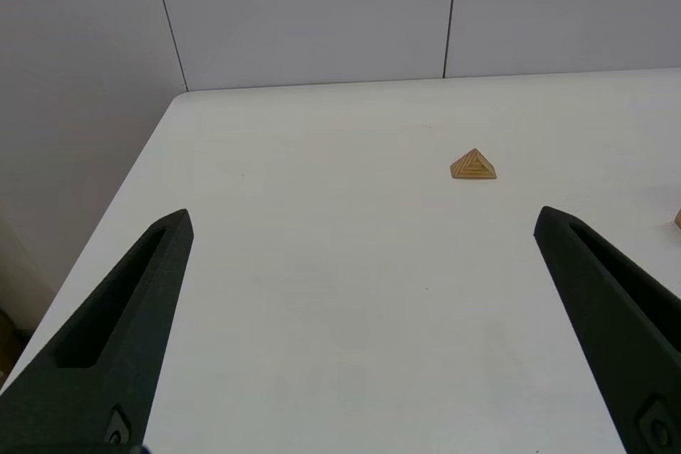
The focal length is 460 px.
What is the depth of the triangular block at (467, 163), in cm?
49.7
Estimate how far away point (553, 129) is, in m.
0.57
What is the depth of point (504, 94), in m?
0.65
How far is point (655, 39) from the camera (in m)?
0.67
